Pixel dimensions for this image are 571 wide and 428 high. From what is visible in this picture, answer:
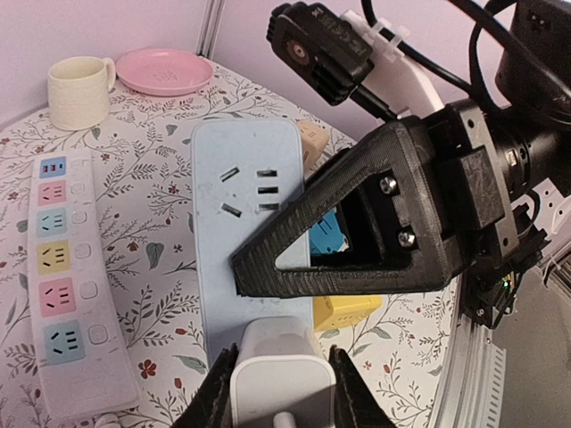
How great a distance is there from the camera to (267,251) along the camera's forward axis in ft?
0.352

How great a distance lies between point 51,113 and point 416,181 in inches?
19.15

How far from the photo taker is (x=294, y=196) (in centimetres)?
11.5

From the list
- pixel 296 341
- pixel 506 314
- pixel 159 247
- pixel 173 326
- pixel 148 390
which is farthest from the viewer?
pixel 506 314

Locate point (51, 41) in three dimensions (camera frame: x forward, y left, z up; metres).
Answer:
(0.350, 0.386, 0.281)

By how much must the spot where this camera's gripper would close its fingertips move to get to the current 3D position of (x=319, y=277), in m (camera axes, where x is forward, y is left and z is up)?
(0.015, -0.013, 0.027)

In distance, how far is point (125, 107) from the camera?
0.443m

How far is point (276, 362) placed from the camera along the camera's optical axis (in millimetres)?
69

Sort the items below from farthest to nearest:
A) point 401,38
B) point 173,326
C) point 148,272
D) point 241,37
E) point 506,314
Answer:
point 241,37 > point 506,314 > point 148,272 > point 173,326 > point 401,38

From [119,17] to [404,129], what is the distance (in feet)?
1.963

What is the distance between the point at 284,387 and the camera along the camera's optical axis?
2.71 inches

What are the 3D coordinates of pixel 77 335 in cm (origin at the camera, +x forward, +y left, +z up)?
(19.1, 16.4, -10.1)

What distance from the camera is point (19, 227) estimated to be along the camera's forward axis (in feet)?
0.825

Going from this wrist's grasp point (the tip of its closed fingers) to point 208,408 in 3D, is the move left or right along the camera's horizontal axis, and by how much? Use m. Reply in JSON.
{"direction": "left", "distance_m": 0.018}

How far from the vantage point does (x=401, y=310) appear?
35.0cm

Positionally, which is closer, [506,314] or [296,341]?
[296,341]

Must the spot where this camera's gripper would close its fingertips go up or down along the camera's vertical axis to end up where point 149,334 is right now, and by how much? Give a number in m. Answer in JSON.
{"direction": "down", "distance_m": 0.062}

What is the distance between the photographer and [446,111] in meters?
0.094

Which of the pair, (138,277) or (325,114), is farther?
(325,114)

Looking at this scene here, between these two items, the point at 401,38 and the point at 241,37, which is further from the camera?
the point at 241,37

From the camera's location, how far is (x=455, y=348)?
33.2 centimetres

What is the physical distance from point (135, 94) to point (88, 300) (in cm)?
40.1

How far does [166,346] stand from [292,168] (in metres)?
0.216

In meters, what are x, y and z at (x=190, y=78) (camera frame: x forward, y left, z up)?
(0.558, 0.187, 0.267)

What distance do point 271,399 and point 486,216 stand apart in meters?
0.091

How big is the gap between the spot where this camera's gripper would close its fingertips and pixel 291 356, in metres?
0.029

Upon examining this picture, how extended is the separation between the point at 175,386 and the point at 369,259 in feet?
0.668
